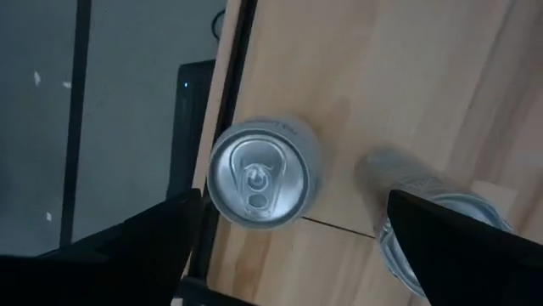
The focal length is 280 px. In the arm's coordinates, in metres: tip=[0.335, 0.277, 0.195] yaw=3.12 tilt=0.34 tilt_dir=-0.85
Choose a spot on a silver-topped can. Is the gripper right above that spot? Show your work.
Silver-topped can: pixel (265, 173)
Going straight down, the gripper lands at: (308, 185)
Error right in the picture ~ -0.022 m
Error up in the picture ~ 0.006 m
Picture right, in the arm's axes = (cos(yaw), sin(yaw)) = (cos(3.12), sin(3.12)) = (-1.000, 0.022)
Picture up, in the arm's axes = (-sin(yaw), cos(yaw)) = (-0.022, -1.000)
Move = error right * picture right + error up * picture up = -0.022 * (-1.000, 0.022) + 0.006 * (-0.022, -1.000) = (0.022, -0.006) m
Goal = tip + move = (0.335, 0.277) + (0.022, -0.006) = (0.357, 0.271) m
Length of the move = sqrt(0.022**2 + (-0.006)**2) = 0.023 m
Lined up (within 0.02 m)? 0.023 >= 0.02, so no
